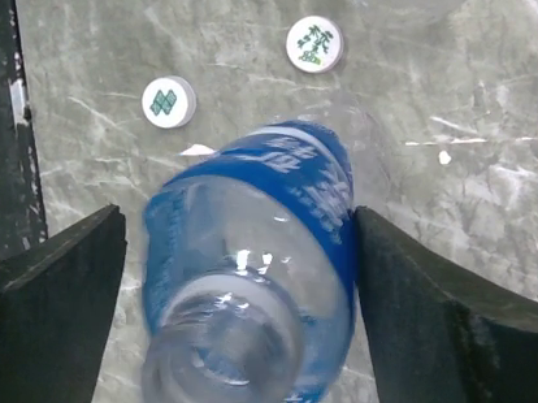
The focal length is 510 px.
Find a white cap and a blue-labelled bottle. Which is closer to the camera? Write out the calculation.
White cap: pixel (169, 98), depth ≈ 29.5 cm
Blue-labelled bottle: pixel (250, 291), depth ≈ 10.4 cm
Comparison: 10.4 < 29.5
Closer to the camera: blue-labelled bottle
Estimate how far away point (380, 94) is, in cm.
27.7
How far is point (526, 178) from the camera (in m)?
0.27
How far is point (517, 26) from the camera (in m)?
0.26
